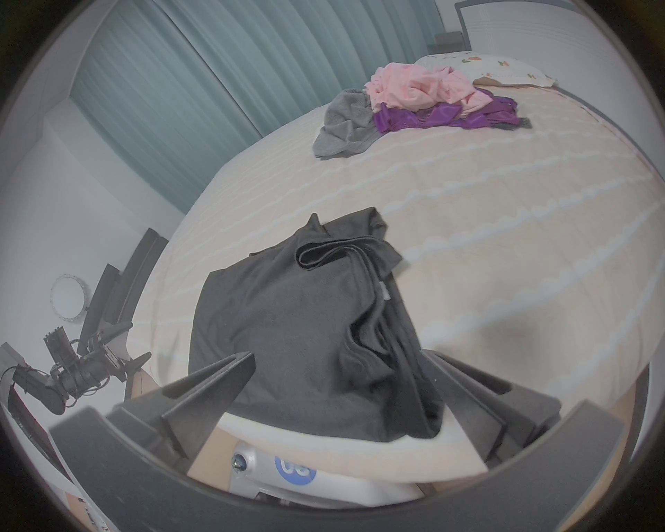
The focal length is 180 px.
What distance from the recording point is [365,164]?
0.935 ft

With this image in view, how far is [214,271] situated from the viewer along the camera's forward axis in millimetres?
293

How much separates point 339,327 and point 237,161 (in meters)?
1.315

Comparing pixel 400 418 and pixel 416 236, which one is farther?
pixel 416 236

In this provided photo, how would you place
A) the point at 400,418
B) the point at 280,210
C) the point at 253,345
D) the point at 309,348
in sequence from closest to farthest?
the point at 400,418
the point at 309,348
the point at 253,345
the point at 280,210

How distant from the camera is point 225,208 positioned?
1.674 ft

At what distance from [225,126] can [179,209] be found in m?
1.460

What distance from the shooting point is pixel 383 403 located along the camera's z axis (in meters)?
0.103

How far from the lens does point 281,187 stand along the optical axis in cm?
38.3

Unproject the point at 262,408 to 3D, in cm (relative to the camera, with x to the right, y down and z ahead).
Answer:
(-6.8, 13.8, 14.0)

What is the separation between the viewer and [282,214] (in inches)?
12.36

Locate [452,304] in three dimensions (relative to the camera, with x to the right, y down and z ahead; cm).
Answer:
(9.9, 3.1, 12.9)

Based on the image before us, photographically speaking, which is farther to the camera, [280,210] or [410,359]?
[280,210]

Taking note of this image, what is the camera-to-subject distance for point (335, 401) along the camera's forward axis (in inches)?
4.74

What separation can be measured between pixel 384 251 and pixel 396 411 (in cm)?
13.2

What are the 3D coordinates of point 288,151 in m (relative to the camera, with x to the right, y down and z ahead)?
(-0.147, -0.388, 0.533)

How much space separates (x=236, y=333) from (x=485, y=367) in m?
0.250

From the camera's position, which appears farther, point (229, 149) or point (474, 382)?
point (229, 149)

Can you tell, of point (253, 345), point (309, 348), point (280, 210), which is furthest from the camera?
point (280, 210)

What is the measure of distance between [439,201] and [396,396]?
200 millimetres

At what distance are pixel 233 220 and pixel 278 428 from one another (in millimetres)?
447

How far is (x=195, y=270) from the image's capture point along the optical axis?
0.382 m

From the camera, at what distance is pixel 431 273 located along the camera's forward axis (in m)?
0.150
